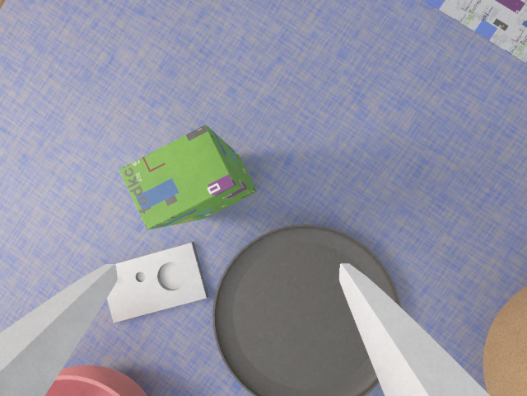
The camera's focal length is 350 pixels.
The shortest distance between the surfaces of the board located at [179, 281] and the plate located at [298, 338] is 0.4 in.
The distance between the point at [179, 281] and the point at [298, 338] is 6.0 in.
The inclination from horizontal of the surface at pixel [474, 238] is 0 degrees.
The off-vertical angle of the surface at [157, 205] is 90 degrees.
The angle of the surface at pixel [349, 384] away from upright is 73 degrees.
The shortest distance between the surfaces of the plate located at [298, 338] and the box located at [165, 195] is 1.8 in.
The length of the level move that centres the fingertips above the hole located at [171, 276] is 5.0 in.
